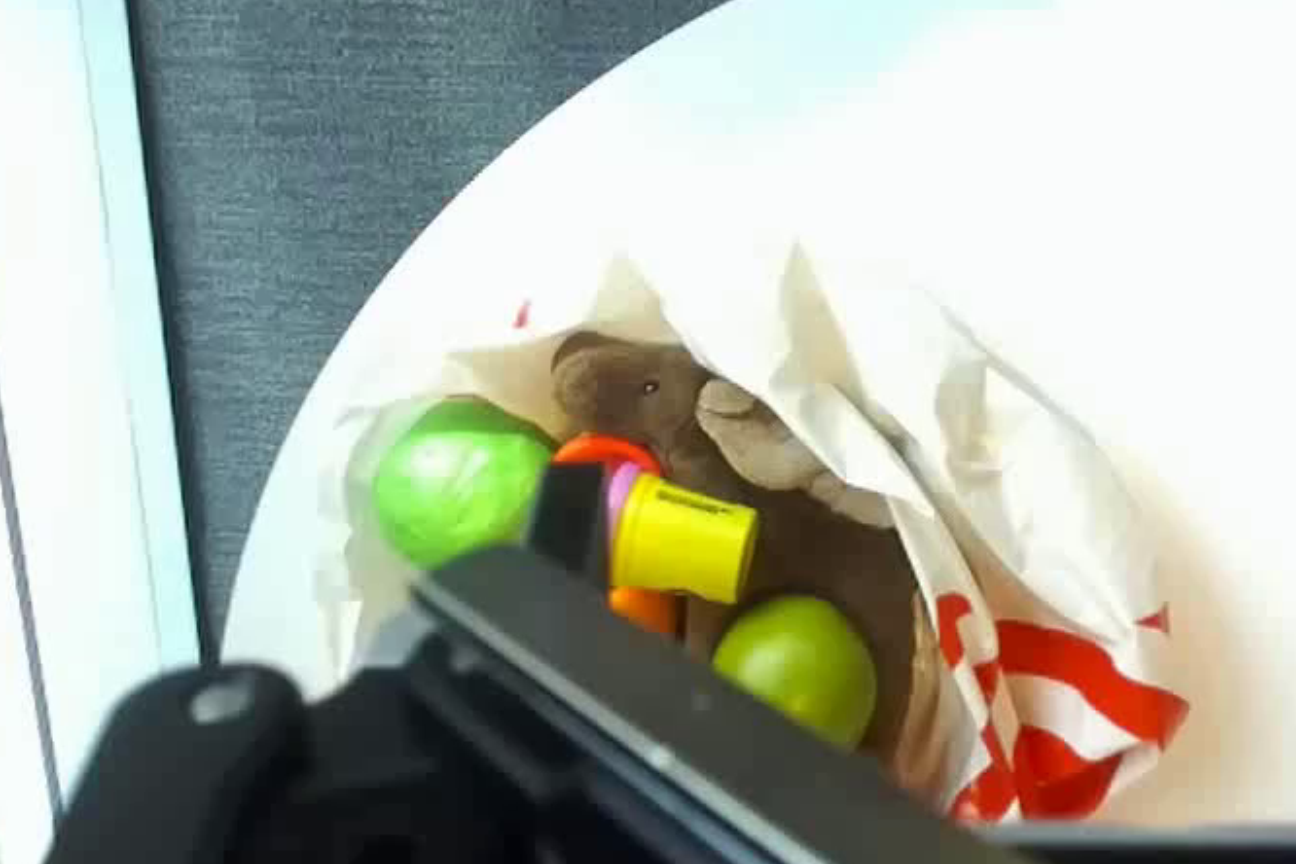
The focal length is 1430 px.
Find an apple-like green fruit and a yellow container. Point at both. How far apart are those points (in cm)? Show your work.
Apple-like green fruit: pixel (794, 652), depth ≈ 55.2 cm
Yellow container: pixel (684, 541), depth ≈ 54.3 cm
Gap in the image plane ≈ 6.1 cm
Depth gap = 55.2 − 54.3 = 0.9 cm
Total distance = √(gap in the image plane² + depth gap²) = √(6.1² + 0.9²) = 6.2 cm
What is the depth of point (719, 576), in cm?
54.3
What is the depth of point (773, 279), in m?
0.548
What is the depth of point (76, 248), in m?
1.528
